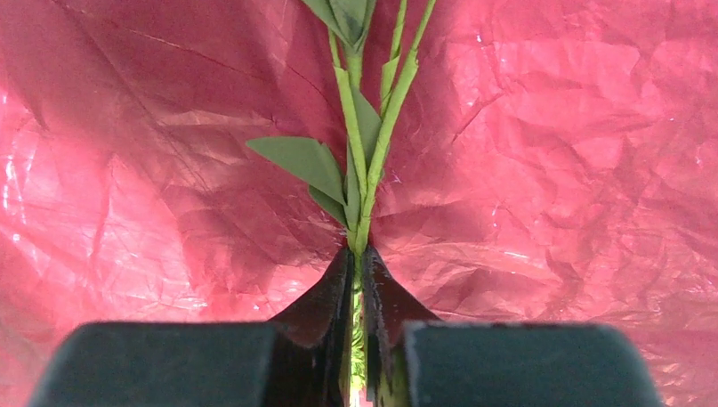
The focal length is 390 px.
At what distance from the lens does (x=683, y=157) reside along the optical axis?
0.419 ft

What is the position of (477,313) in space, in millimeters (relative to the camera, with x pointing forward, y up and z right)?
(159, -46, 49)

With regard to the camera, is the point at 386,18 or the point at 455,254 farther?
the point at 455,254

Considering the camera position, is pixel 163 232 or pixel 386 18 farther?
pixel 163 232

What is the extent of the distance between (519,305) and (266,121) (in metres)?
0.123

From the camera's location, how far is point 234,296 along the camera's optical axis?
0.498ft

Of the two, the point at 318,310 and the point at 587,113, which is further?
the point at 587,113

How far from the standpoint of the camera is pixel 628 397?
0.094 feet

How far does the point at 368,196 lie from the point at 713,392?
20.3 cm

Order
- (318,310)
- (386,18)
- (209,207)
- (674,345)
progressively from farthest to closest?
1. (674,345)
2. (209,207)
3. (386,18)
4. (318,310)

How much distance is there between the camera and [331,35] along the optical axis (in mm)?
108

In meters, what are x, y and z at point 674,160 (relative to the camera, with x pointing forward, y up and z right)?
(0.128, 0.014, 0.107)

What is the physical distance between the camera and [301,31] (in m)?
0.109

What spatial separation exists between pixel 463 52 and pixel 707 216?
11.1 centimetres

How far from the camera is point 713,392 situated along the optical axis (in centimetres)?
18.3

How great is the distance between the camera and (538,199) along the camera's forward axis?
0.444 ft

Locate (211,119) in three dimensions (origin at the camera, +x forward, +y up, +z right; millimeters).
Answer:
(119, 26, -46)

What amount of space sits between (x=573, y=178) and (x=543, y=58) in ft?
0.142

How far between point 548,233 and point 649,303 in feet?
0.199

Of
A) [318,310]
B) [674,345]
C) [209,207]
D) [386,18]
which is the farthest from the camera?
[674,345]

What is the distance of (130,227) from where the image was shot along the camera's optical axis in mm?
133

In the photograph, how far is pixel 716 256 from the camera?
0.146 meters
